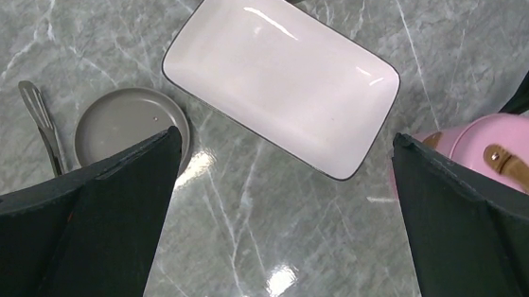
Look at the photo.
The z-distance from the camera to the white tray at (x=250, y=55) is 43.9 cm.
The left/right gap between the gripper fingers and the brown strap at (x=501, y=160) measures 16.7 cm right.
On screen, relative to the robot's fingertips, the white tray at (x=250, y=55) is higher.
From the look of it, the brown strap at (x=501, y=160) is 29.6 cm from the camera.
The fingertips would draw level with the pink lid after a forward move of 8.9 cm.
